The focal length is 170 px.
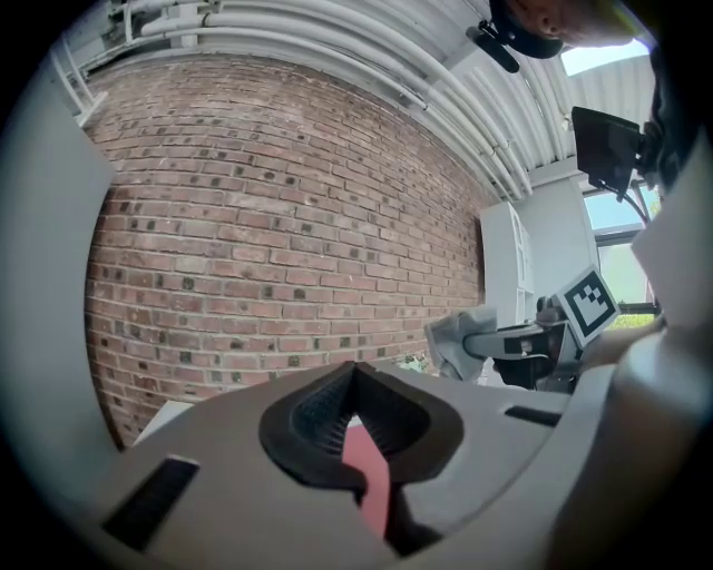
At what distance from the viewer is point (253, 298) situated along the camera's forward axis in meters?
0.487

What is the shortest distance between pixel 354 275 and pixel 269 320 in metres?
0.354

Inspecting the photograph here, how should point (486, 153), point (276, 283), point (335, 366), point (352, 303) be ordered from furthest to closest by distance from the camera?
point (486, 153) → point (352, 303) → point (276, 283) → point (335, 366)

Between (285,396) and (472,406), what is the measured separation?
8.0 cm

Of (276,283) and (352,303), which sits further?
(352,303)

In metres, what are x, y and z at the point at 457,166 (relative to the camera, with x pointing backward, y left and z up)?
(-1.197, -0.942, 1.045)

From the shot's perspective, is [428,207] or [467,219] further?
[467,219]

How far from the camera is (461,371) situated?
0.178 metres

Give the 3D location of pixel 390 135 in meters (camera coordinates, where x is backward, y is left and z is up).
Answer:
(-0.821, -0.227, 0.898)

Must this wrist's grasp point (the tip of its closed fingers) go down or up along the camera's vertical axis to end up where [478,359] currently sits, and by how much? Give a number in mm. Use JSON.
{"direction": "down", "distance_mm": 50}

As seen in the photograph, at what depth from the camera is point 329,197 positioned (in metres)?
0.622

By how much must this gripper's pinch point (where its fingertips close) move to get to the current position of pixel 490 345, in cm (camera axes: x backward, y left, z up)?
(-5.4, -16.0, -2.6)

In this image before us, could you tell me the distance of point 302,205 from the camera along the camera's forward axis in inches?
22.52

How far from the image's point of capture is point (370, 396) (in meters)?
0.085

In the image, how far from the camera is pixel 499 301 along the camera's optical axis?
3.241ft

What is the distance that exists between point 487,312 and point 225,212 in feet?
2.325

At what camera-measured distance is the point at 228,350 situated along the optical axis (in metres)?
0.438

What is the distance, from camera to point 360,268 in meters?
0.672

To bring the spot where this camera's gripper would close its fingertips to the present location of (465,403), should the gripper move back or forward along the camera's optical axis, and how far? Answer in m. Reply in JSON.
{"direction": "back", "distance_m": 0.057}

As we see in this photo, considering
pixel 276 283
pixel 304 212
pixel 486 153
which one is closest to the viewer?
pixel 276 283

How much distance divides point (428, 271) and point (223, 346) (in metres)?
0.968

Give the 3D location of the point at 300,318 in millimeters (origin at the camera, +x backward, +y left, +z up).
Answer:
(-553, 183, -129)

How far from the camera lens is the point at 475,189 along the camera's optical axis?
1.331 meters

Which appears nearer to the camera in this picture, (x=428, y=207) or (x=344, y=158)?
(x=344, y=158)

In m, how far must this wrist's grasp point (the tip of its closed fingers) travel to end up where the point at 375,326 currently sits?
0.608

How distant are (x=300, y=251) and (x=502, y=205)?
149.3cm

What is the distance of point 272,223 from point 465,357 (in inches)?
24.28
